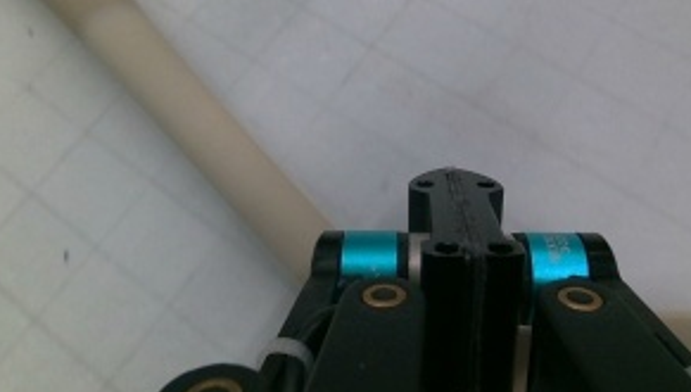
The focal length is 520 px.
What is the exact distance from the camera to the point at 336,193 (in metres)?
0.122

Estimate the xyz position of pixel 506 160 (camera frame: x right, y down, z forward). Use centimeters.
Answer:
(3.8, -0.8, 11.7)

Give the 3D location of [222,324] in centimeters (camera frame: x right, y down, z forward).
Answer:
(-2.7, 2.8, 11.7)

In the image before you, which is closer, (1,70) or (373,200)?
(373,200)

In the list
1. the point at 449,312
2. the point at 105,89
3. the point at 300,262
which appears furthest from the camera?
the point at 105,89

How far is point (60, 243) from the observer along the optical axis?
130 millimetres

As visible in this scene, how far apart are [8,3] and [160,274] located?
0.097m

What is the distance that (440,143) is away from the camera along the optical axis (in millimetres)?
121

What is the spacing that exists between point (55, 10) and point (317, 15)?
75mm

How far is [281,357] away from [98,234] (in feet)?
0.273

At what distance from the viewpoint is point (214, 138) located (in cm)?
13.0

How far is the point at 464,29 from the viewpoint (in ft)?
0.426

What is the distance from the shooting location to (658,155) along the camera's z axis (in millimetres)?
111

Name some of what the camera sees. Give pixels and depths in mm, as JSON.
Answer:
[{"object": "handle", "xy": [172, 93], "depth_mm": 136}]

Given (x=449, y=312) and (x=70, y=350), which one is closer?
(x=449, y=312)

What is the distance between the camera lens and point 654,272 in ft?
0.341

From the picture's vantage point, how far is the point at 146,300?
122mm
